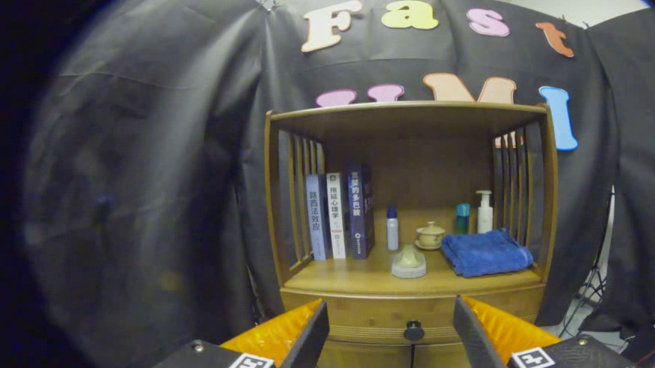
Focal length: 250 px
Find the distance between the pump bottle at (484, 211) and the camera.
About 58.0 cm from the camera.
What's the distance between the small teapot at (430, 235) and the folded blue towel at (486, 252)?
Close to 20.7 cm.
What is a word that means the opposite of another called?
It is called an antonym.
The spot at (318, 207) farther than the folded blue towel at (486, 252) by?
Around 22.7 cm deeper.
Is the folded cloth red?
No, it's blue.
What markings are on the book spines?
The book spines have Chinese characters printed on them.
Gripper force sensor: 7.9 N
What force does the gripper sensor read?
The gripper force sensor reads 7.9 N.
I want the one farther from the camera, the dark round knob at (415, 330) or the small teapot at (430, 235).
That's the small teapot.
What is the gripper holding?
The gripper isn't holding anything.
